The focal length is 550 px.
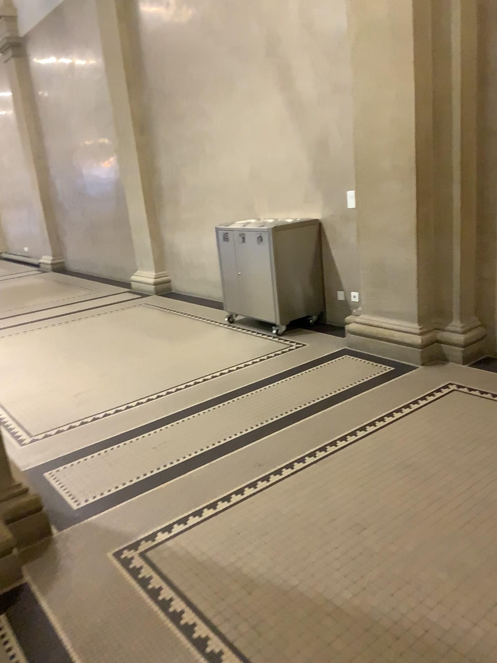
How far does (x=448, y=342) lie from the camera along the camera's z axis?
3998 mm

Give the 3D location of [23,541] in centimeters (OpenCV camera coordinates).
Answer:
(-94, 91, 230)

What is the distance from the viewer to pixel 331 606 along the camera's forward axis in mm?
1896

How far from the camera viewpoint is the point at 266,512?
247cm

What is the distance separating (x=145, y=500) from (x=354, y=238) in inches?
107

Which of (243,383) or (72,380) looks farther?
(72,380)

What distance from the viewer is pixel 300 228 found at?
491 centimetres

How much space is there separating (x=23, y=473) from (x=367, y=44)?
3.50 metres

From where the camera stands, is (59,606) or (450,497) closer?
(59,606)

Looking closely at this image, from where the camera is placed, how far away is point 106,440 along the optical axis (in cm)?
331

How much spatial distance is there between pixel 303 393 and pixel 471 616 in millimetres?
2022

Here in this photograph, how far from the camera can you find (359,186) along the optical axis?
423 centimetres

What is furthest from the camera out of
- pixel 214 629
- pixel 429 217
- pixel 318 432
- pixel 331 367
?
pixel 331 367

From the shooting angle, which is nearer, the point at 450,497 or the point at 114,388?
the point at 450,497

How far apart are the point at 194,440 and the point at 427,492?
1343 mm

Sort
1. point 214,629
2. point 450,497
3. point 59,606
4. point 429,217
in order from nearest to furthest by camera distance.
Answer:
point 214,629
point 59,606
point 450,497
point 429,217

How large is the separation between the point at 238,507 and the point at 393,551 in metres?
0.73

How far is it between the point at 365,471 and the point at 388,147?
7.81ft

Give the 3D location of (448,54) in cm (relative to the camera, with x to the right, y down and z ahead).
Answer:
(133, -179, 365)

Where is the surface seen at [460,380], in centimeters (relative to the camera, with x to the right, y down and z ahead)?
(142, 38, 366)

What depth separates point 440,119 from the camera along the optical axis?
3.76 meters

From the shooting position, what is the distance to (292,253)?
4.92 metres

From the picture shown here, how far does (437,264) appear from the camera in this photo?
13.1 ft
